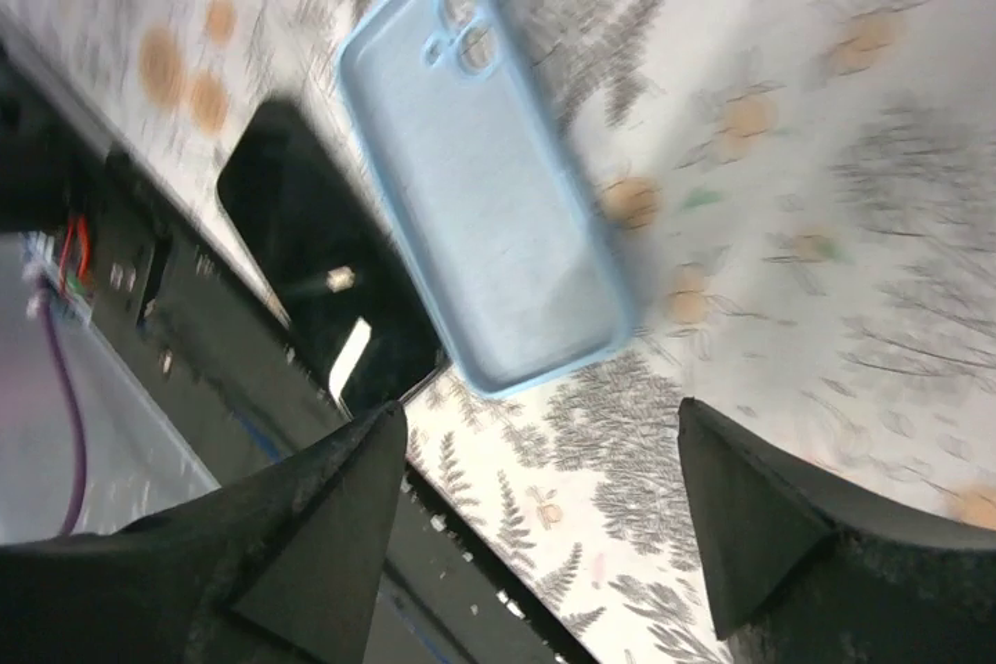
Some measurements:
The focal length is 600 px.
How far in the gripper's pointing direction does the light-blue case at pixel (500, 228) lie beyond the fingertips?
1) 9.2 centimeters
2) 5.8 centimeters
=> 1
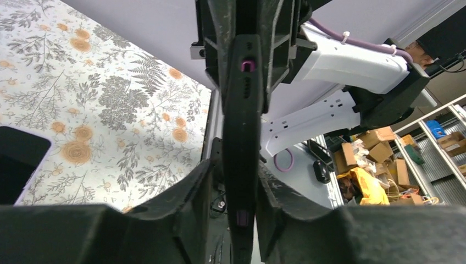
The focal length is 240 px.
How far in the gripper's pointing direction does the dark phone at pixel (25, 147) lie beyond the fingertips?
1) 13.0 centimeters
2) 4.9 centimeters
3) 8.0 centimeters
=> 1
